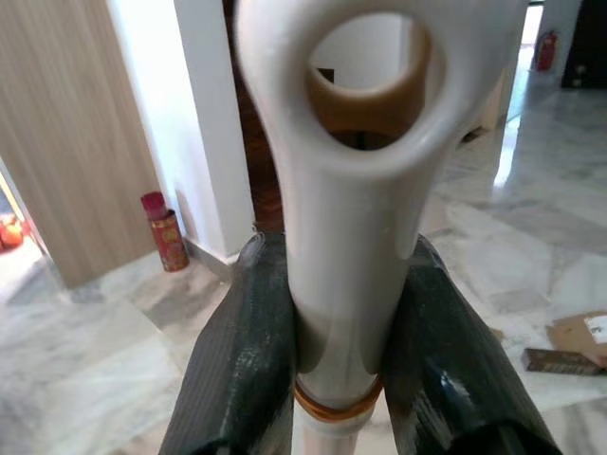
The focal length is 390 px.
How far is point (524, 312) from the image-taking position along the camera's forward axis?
113.8 centimetres

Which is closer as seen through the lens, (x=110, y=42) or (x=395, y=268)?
(x=395, y=268)

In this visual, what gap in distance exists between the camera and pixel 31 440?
3.008 ft

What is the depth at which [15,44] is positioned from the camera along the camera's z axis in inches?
42.95

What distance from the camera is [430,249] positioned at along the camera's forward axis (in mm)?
92

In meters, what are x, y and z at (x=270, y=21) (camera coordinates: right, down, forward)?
(-0.004, -0.025, 0.047)

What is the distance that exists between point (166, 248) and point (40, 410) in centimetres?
60.0

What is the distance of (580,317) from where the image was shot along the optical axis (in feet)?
3.49

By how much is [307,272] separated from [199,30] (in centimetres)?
110.5

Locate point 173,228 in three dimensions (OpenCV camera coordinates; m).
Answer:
(-0.478, 0.009, 1.386)

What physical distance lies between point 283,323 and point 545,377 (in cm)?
113.0

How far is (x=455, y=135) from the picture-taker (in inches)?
2.37

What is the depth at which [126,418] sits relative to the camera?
942mm

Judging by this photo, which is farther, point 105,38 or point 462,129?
point 105,38

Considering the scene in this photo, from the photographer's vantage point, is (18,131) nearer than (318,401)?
No

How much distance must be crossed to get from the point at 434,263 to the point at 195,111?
109.6cm

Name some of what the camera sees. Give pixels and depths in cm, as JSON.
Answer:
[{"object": "white broom handle", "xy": [365, 190], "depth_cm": 5.9}]

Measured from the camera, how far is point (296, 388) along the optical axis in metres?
0.08
